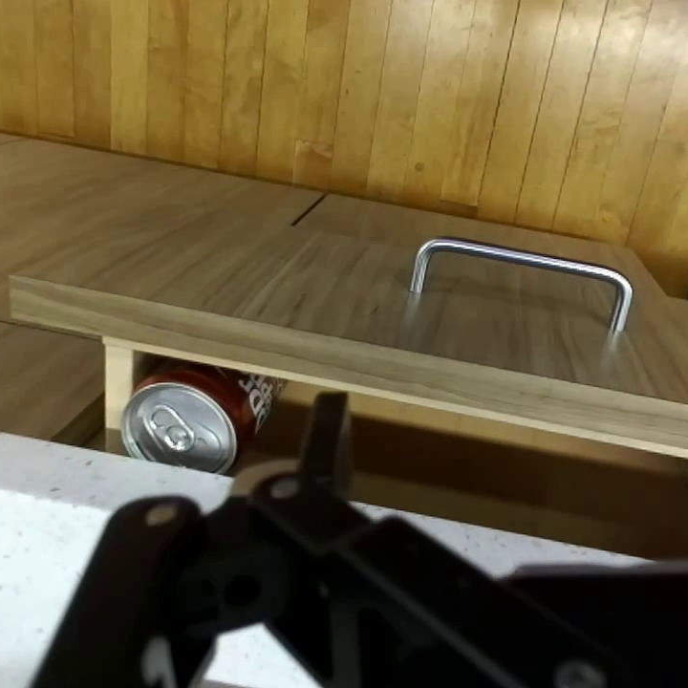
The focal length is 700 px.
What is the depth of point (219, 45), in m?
1.013
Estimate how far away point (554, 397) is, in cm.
28.7
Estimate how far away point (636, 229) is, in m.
1.043
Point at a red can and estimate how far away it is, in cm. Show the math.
Pixel: (198, 407)
Edges: (128, 402), (259, 428)
Apparent size = √((259 − 128)² + (428 − 402)²) = 134 px
Physical size ≈ 5.7 cm
Distance from the camera = focal length × physical size / apparent size = 700 × 5.7 / 134 = 29.8 cm
